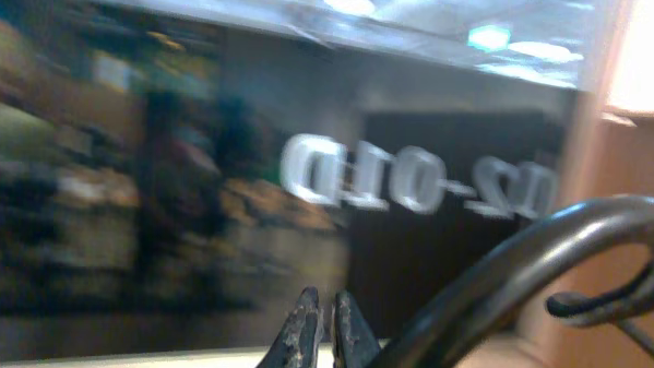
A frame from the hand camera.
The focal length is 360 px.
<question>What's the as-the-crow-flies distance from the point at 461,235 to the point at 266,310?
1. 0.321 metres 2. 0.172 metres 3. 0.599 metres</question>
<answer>1.</answer>
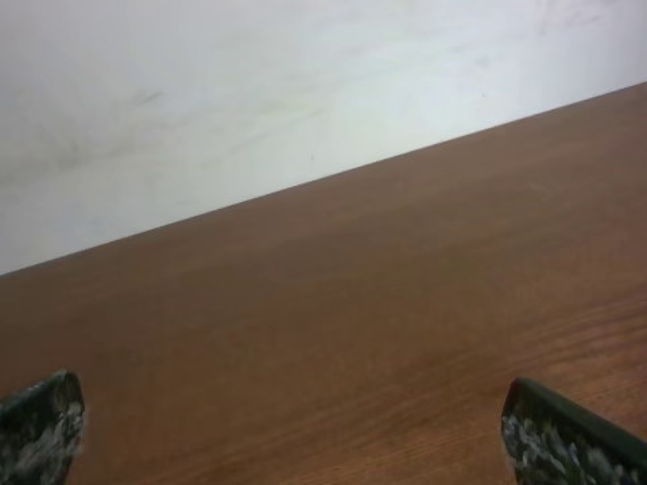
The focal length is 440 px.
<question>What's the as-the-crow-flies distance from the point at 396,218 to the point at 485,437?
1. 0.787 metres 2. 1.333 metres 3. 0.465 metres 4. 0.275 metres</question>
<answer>4.</answer>
